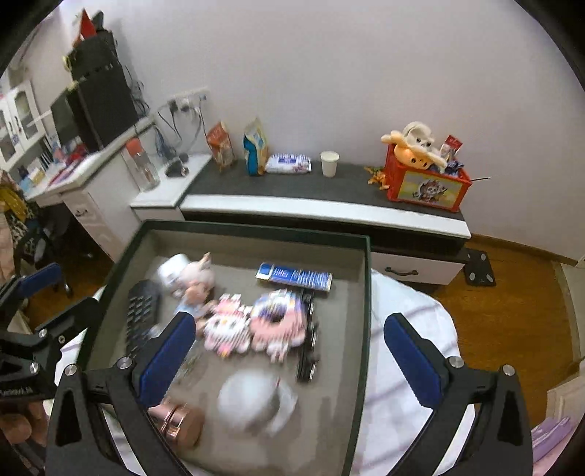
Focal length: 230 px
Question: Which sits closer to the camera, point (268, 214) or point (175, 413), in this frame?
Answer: point (175, 413)

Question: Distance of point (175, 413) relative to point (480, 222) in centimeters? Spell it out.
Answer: one hundred fifty-six centimetres

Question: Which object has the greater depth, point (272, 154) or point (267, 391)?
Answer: point (272, 154)

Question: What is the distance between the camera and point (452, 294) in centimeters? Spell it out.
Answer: ninety-three centimetres

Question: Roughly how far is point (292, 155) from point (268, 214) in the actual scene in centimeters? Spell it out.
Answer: thirty-seven centimetres

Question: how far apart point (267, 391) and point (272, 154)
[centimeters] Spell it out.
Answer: one hundred two centimetres

